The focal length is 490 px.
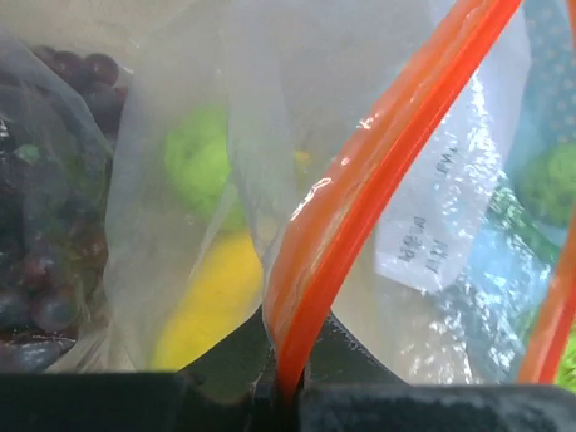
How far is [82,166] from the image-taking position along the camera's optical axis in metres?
0.23

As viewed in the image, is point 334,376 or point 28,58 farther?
point 28,58

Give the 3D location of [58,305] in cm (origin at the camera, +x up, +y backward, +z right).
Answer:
(-3.8, -21.4, -9.7)

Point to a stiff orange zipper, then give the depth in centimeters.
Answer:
(419, 111), 8.2 centimeters

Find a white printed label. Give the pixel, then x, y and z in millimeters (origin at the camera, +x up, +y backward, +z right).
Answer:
[426,211], at (2, -179, 52)

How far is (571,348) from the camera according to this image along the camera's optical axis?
0.32m

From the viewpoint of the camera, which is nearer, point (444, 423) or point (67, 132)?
point (444, 423)

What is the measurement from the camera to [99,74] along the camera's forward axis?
0.27 meters

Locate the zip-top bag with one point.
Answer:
[331, 60]

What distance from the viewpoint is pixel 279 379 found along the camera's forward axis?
79 mm

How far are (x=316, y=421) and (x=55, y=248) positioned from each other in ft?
0.68

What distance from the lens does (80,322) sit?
0.735 ft

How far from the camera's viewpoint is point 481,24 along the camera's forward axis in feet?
0.28

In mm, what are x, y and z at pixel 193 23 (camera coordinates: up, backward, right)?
(132, -335, -64)

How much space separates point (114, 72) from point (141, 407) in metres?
0.28

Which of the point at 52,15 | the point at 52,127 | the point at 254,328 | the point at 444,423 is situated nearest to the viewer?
the point at 444,423

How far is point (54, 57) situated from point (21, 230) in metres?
0.11

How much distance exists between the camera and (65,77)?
0.26m

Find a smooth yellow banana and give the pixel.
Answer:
[212,299]

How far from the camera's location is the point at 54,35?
0.31 meters

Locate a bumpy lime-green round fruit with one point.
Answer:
(196, 155)

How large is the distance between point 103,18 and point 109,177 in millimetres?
131
